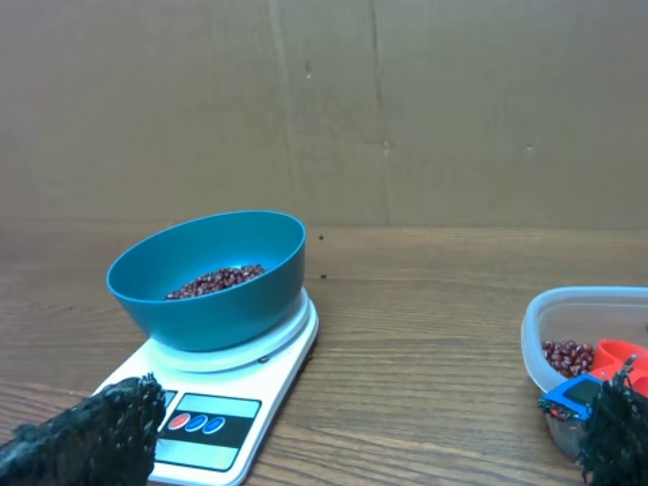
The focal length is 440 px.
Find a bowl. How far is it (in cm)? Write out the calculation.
Location: (204, 323)
Edges: (121, 303), (304, 262)
Size in the image = sqrt((304 - 121)**2 + (303 - 262)**2) = 188 px
Real size ~ 13.8 cm
Distance = focal length * real size / size in the image = 440 * 13.8 / 188 = 32.3 cm
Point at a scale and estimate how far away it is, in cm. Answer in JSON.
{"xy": [228, 385], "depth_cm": 34.0}
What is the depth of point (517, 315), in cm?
42.8
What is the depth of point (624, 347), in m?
0.30
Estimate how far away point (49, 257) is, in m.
0.67
